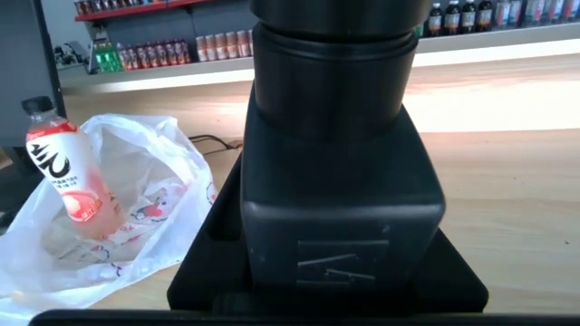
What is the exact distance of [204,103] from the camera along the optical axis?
685 millimetres

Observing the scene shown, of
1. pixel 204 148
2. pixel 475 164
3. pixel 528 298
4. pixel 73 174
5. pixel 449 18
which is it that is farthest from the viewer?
pixel 449 18

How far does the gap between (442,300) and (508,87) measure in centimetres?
58.9

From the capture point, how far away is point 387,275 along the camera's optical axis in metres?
0.065

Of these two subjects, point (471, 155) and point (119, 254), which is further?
point (471, 155)

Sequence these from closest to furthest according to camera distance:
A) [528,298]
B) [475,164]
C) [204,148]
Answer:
[528,298], [475,164], [204,148]

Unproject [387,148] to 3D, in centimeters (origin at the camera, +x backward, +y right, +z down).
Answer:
(-6.3, 2.1, -0.3)

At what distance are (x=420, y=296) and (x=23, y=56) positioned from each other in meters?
0.673

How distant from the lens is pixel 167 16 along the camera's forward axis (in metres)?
2.129

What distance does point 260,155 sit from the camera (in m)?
0.062

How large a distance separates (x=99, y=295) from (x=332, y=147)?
0.371m

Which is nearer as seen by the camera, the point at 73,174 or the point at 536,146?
the point at 73,174

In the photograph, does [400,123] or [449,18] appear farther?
[449,18]

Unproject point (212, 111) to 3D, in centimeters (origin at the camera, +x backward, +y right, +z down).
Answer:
(-69.2, -17.9, -12.4)

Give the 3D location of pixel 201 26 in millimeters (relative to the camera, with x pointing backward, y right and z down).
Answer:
(-2160, -641, -1014)

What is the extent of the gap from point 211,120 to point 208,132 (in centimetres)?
3.4

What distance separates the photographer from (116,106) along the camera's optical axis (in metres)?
0.723

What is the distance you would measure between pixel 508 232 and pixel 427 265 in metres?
0.364

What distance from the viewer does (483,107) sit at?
0.540 metres

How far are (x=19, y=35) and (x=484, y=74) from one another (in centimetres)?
78.1

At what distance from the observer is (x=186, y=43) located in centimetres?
219.8

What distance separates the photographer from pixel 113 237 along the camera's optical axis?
0.442m

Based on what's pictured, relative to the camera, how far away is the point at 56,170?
38.8 centimetres
